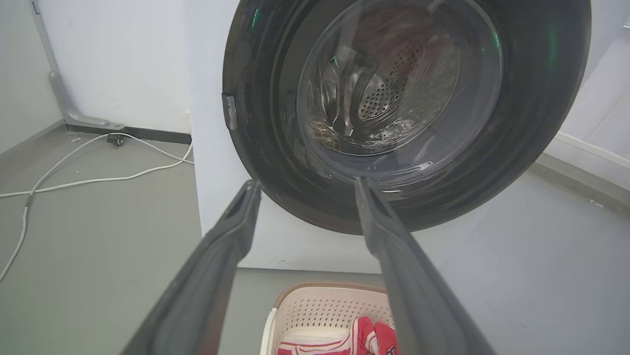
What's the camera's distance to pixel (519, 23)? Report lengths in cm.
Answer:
30.0 centimeters
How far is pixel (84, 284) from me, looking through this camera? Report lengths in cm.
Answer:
54.8 centimeters
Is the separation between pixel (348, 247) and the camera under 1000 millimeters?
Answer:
yes
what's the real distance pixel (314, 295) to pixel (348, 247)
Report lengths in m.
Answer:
0.142 meters
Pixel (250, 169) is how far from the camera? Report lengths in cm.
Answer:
39.6 centimeters
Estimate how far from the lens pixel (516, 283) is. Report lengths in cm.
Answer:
73.1 centimeters
